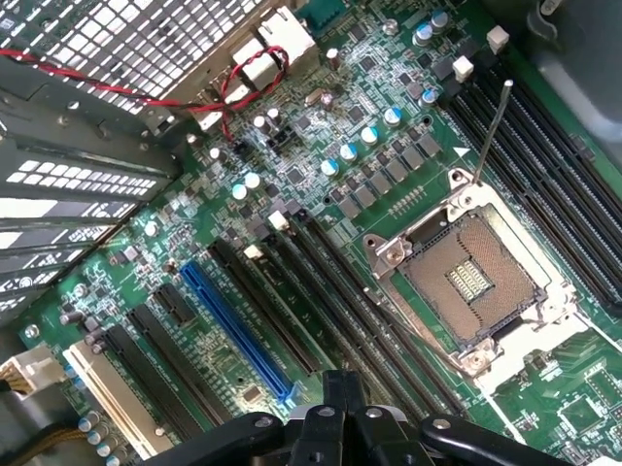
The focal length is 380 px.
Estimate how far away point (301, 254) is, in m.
0.210
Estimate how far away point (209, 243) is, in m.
0.217
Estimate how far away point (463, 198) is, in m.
0.196
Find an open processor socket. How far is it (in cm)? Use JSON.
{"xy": [475, 282], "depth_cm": 20.3}
